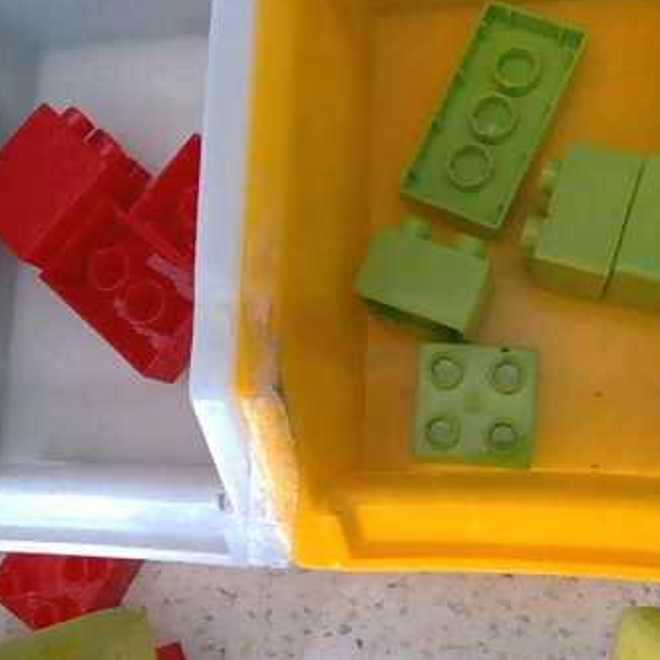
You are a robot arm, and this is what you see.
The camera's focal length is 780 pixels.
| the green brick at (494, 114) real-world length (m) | 0.063 |
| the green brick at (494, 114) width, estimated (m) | 0.032 |
